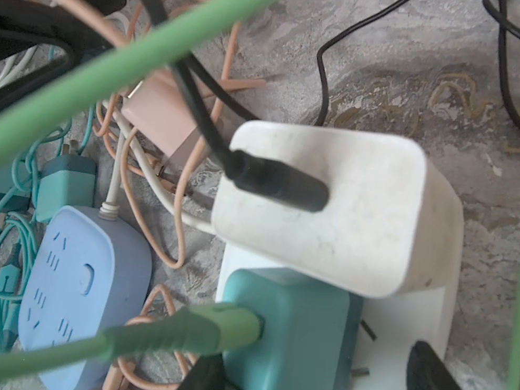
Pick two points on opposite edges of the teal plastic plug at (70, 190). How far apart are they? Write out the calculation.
Actual size: about 4.4 cm
Opposite edges: (39, 185), (94, 194)
Size in the image = sqrt((94 - 39)^2 + (194 - 185)^2) = 56 px
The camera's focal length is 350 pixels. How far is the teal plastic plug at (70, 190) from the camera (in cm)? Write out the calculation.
Distance = focal length * actual size / size in the image = 350 * 4.4 / 56 = 27.5 cm
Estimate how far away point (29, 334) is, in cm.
24.0
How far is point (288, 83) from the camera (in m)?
0.207
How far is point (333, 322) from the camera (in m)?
0.103
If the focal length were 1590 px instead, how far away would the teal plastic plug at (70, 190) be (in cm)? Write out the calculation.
Distance = focal length * actual size / size in the image = 1590 * 4.4 / 56 = 124.9 cm
